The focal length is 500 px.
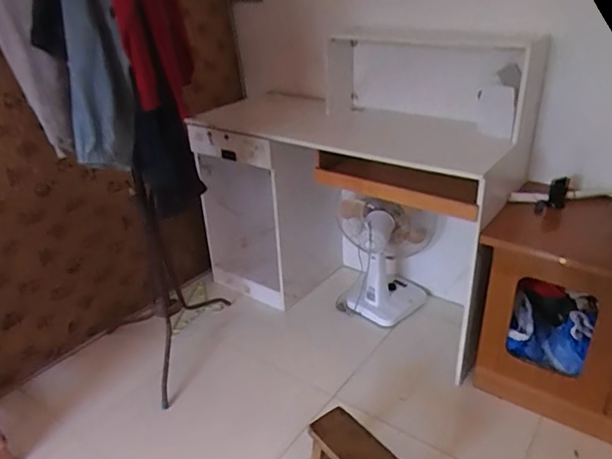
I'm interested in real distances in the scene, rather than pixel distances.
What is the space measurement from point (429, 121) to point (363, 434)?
100.2cm

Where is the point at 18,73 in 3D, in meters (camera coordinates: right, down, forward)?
(-0.741, -0.403, 1.297)

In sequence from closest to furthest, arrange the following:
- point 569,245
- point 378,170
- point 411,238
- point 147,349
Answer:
point 378,170, point 569,245, point 147,349, point 411,238

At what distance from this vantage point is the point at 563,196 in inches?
62.23

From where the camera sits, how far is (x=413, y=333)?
1815 mm

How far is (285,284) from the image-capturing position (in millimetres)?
2078

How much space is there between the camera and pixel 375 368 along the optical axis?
5.632 ft

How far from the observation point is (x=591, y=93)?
62.93 inches

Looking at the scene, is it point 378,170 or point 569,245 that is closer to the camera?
point 378,170

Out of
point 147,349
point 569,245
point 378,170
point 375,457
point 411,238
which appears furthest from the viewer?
point 411,238

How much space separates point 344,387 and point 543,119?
1114 millimetres

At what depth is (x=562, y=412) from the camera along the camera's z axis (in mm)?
1487

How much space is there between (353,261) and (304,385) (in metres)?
0.63

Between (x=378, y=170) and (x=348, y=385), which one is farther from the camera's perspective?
(x=348, y=385)

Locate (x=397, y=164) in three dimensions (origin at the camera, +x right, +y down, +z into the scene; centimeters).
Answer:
(25.9, -18.4, 142.3)

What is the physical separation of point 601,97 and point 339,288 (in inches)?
45.61

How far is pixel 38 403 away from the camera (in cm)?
172.7

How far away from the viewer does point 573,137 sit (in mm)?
1677

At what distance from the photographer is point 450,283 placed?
202.6cm

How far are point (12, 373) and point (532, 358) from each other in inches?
65.23

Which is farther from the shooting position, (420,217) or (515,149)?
(420,217)

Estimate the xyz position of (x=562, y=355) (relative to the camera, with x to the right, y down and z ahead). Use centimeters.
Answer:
(76.7, 37.7, 150.3)

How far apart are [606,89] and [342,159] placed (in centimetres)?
86.3
